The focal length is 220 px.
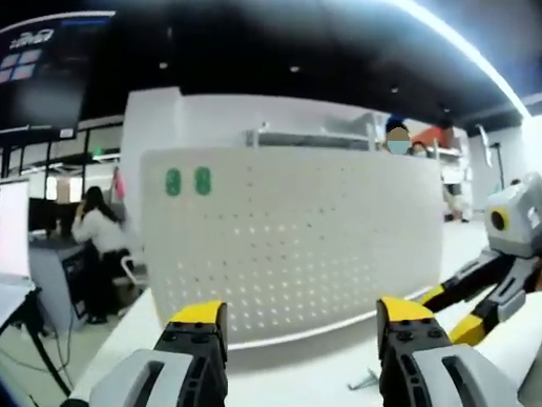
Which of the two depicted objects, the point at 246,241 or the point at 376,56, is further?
the point at 376,56

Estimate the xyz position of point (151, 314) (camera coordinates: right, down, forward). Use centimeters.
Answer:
(-32.3, 29.0, 47.5)

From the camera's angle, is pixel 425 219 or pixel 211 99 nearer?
pixel 425 219

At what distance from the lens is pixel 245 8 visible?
1483mm

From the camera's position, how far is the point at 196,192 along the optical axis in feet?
1.156

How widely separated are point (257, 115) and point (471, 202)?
4.423 m

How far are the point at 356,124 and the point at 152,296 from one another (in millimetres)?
3311

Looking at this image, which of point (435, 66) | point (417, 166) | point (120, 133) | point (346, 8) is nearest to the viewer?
point (417, 166)

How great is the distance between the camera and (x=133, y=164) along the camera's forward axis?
7.619ft

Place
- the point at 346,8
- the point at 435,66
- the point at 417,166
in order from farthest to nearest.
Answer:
the point at 435,66
the point at 346,8
the point at 417,166

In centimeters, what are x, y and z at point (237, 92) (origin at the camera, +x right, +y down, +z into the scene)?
(-48.2, -148.7, 272.7)

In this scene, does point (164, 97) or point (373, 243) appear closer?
point (373, 243)

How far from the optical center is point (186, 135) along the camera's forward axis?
2.642 metres

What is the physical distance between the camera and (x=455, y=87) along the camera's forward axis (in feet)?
7.612

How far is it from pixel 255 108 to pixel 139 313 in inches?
112.19

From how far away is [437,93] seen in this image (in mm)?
2543

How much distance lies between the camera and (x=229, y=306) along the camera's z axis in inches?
14.22

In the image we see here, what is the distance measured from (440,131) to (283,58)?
12.472ft

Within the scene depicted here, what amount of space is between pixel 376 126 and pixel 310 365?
3.095 meters

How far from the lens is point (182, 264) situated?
1.130 ft

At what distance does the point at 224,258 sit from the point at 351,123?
3329 mm

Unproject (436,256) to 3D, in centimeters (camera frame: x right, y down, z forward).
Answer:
(45.7, 15.3, 48.6)

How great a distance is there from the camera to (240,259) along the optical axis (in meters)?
0.367
